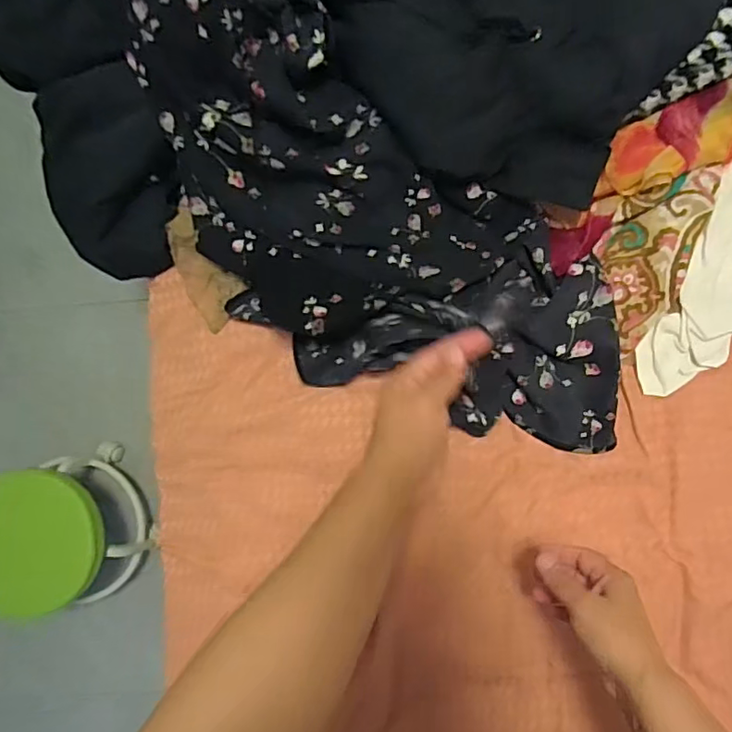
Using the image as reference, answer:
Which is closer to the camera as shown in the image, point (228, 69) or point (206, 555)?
point (228, 69)

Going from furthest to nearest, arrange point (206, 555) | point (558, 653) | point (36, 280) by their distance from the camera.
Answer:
point (36, 280) → point (206, 555) → point (558, 653)

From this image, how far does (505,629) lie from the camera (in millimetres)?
549

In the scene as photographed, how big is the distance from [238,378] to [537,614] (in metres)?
0.41

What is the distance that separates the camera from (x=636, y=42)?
18.58 inches

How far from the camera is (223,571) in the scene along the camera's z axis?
62.6 cm

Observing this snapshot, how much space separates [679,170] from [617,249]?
8.7cm

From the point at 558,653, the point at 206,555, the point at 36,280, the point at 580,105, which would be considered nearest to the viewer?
the point at 580,105

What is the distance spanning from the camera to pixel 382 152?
0.53 m

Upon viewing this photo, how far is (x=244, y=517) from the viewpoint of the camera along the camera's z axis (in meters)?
0.62

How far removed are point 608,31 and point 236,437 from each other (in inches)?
20.63

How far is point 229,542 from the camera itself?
62.1 centimetres

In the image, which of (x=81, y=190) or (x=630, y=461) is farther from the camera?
(x=81, y=190)

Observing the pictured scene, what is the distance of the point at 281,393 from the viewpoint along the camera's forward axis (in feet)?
2.04

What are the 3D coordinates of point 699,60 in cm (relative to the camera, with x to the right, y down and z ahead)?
(30.5, -27.7, 49.5)

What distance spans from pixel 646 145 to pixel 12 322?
1345 mm

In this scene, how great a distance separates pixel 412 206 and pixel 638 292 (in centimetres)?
23.6

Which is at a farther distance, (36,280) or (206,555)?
(36,280)

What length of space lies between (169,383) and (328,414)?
0.18 metres

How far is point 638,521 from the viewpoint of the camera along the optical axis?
53.1cm

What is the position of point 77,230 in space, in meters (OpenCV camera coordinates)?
(-0.308, -0.143, 0.676)

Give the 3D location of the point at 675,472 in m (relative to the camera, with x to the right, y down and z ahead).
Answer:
(0.325, 0.112, 0.537)

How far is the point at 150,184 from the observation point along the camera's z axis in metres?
0.65
